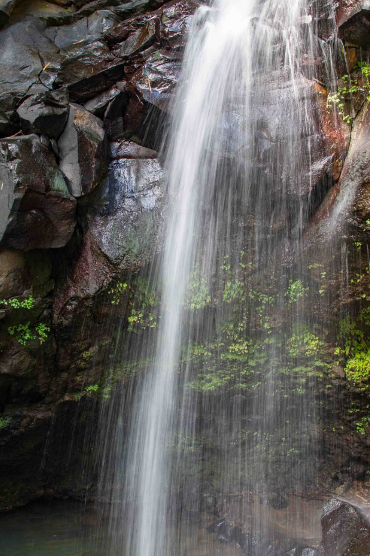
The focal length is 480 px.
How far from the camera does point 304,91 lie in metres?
6.29

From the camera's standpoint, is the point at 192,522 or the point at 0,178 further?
the point at 192,522

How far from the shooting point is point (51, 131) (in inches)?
245

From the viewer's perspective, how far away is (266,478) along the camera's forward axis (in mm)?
6928

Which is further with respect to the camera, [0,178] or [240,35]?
[240,35]

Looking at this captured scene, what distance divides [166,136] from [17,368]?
150 inches

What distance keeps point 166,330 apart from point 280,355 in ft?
5.13

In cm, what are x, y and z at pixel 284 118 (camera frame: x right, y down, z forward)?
(127, -204, 627)

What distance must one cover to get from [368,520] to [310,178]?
387 cm

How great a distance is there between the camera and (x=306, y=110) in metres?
6.23

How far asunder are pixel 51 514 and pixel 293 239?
566 cm

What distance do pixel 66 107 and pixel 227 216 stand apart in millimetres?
2576

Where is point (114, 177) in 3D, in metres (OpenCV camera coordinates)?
(-0.98, -1.39, 6.64)

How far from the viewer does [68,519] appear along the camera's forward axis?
7236 millimetres

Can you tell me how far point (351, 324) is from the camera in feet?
20.3

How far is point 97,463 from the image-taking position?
717cm

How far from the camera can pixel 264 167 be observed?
619cm

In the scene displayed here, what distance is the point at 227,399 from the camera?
6.74 m

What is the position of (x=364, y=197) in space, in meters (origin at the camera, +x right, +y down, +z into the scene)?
(2.09, -0.93, 5.74)

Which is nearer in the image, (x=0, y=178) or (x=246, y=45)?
(x=0, y=178)

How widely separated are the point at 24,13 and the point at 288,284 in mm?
5639
